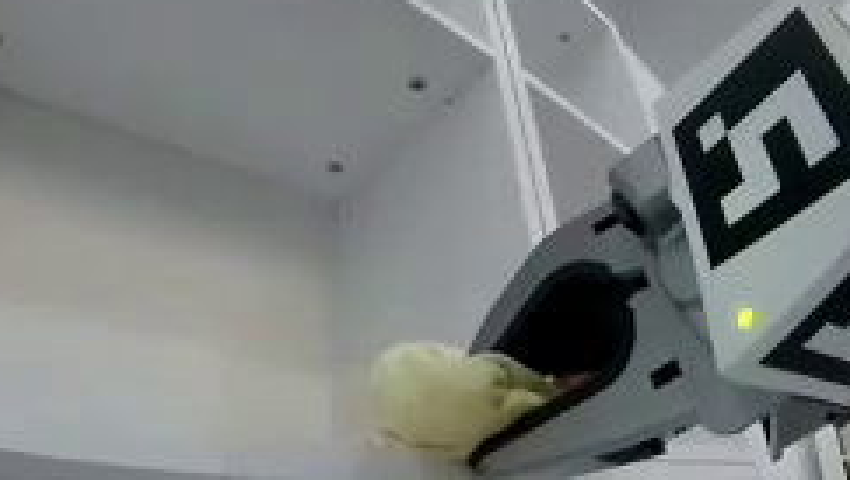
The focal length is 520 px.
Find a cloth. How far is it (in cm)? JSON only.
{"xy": [435, 401], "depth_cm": 20.3}
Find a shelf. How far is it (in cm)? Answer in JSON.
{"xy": [68, 303], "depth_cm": 35.0}
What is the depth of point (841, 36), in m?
0.094
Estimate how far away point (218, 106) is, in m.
0.415
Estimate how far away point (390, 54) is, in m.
0.384
